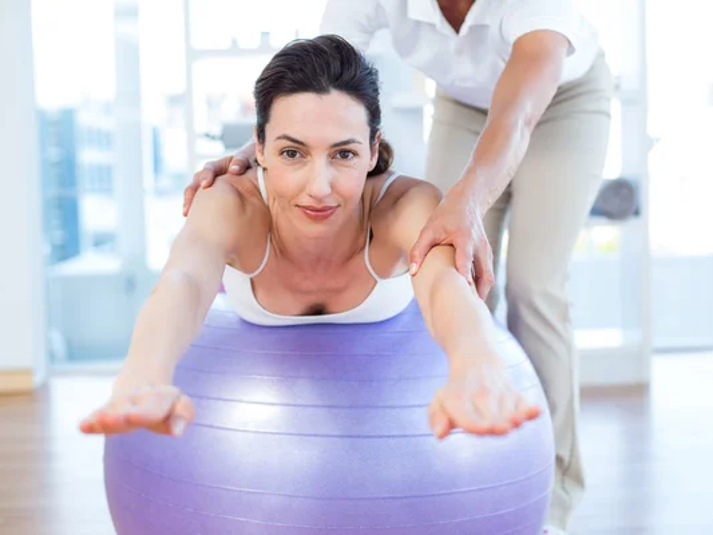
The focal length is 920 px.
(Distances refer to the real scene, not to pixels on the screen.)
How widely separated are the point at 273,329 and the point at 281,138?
0.36 metres

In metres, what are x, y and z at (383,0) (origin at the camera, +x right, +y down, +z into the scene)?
(0.06, -0.56, 1.95)

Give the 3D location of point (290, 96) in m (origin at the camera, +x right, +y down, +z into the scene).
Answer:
(-0.11, -0.28, 1.50)

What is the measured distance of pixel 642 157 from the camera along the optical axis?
3.60 meters

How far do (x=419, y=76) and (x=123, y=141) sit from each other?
1.42 meters

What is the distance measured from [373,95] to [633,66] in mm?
2350

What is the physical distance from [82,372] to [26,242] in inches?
25.8

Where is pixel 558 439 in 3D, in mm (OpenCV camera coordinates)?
(438, 373, 1998)

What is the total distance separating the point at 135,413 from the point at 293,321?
2.15 ft

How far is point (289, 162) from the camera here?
58.7 inches

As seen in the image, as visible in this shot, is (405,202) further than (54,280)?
No

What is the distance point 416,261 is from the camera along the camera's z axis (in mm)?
1423

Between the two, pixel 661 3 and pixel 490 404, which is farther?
pixel 661 3

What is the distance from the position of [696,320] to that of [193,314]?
368 centimetres

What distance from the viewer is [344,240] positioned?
1.65 m

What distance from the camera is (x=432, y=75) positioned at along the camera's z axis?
6.67ft

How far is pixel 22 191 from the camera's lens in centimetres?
373

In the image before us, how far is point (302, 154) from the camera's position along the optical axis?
1.48m

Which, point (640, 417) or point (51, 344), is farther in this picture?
point (51, 344)

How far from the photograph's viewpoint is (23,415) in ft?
11.1

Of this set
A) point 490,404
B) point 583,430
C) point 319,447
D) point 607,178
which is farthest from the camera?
point 607,178

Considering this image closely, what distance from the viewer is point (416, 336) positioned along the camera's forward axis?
1616mm

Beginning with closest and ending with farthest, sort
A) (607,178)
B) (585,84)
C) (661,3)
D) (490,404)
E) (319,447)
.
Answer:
(490,404) < (319,447) < (585,84) < (607,178) < (661,3)
